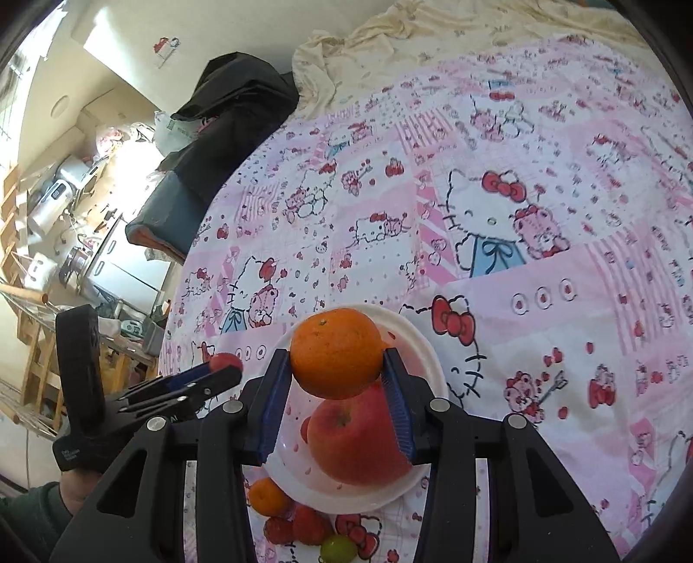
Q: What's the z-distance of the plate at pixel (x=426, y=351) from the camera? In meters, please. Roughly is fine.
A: I'd estimate 0.20 m.
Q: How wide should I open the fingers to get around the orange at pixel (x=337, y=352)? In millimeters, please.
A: It's about 42 mm across.
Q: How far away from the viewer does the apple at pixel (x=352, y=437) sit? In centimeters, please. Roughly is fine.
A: 15 cm.
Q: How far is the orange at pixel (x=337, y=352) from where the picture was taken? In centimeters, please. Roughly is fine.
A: I'd estimate 11 cm.
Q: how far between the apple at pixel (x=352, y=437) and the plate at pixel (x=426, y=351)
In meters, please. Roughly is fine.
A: About 0.09 m apart.
